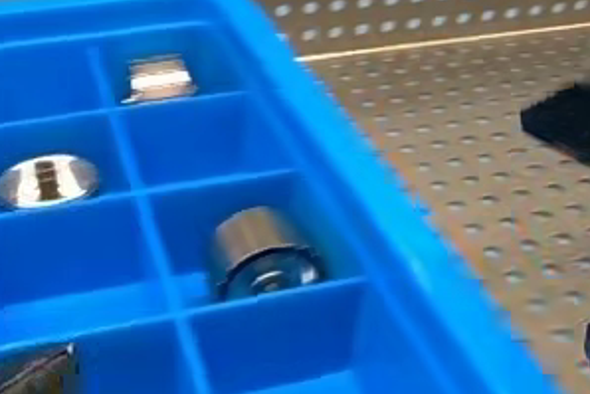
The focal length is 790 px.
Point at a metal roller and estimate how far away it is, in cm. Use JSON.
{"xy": [260, 256], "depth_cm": 22.0}
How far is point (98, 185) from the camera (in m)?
0.261
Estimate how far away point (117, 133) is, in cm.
26.1
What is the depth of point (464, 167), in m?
0.331
